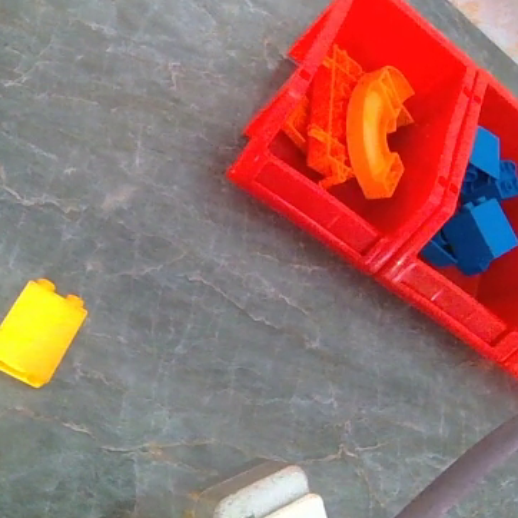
Which 3D move takes the orange arch at (375, 130) to the loose yellow brick at (35, 332), stated as camera left/right, up/down and forward/back distances?
=> 18.5 cm left, 11.4 cm down, 11.9 cm back.
Is the 1.5 cm opening of the gripper wide enough for the loose yellow brick at (35, 332)? True or false?
=> False.
